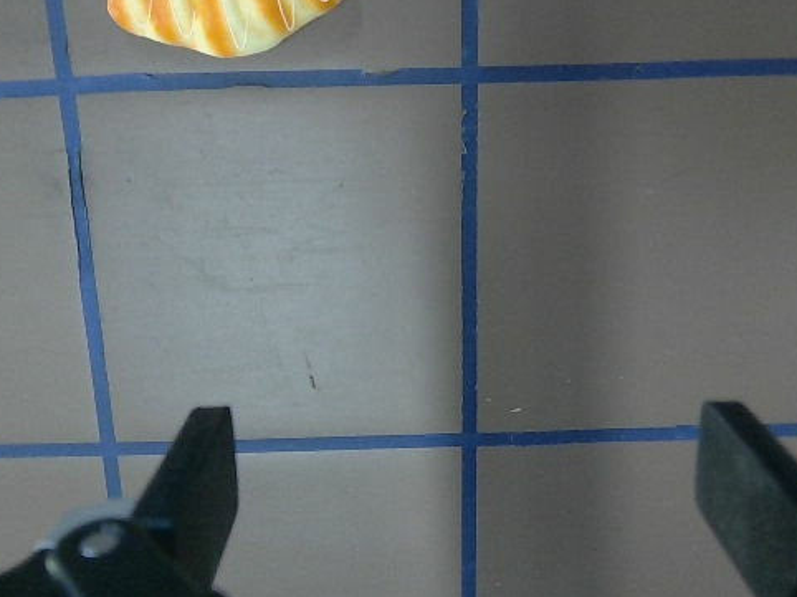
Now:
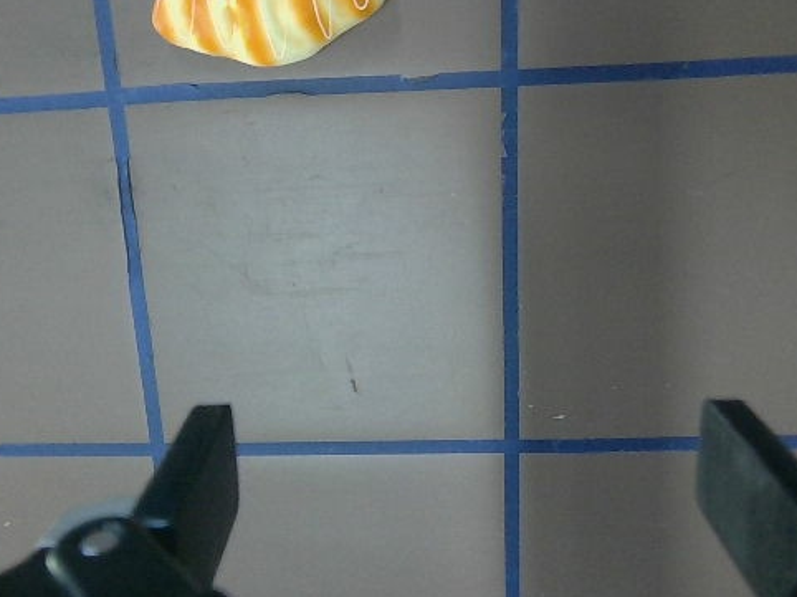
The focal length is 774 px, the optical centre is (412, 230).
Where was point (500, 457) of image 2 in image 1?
[457, 450]
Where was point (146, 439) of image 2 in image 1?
[96, 438]
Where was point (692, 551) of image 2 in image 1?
[640, 538]
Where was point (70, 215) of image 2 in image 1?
[16, 208]
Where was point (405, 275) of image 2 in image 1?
[364, 270]
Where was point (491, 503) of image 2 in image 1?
[447, 496]
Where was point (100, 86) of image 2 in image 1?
[49, 74]
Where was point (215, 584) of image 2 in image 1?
on the gripper
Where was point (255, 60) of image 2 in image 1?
[215, 50]
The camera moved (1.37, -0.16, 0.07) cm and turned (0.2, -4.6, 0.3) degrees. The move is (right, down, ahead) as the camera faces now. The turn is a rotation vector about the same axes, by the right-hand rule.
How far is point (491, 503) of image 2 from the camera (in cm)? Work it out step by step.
Match in image 1: (447, 496)
Lens distortion: small
With the camera's turn undone = (447, 496) rotated by (-0.2, 4.6, -0.3) degrees = (511, 501)
Disparity in x = 511 − 491 = 20 px
Pixels from centre = 511 − 412 = 99 px
Depth = (focal length × move right − pixels from centre × move ahead) ÷ disparity = (774 × 1.37 − 99 × 0.07) ÷ 20 = (1060.38 − 6.93) ÷ 20 = 1053.45 ÷ 20 = 52.7 cm
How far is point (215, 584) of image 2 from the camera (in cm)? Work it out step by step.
Match in image 1: it moves with the camera, so can't triangulate
Depth by eye ≈ 55.3 cm
